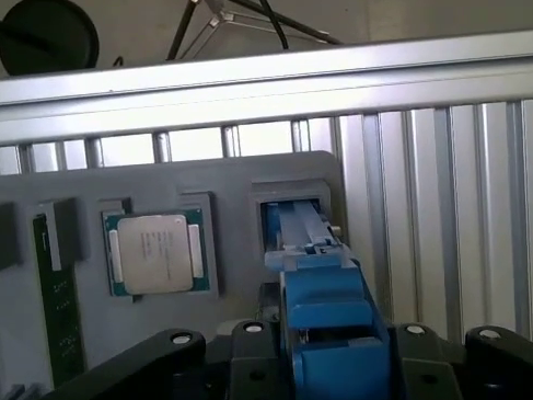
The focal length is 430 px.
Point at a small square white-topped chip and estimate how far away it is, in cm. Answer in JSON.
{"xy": [154, 249], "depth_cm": 22.8}
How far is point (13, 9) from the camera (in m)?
1.02
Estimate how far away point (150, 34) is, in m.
1.04
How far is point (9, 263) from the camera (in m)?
0.23
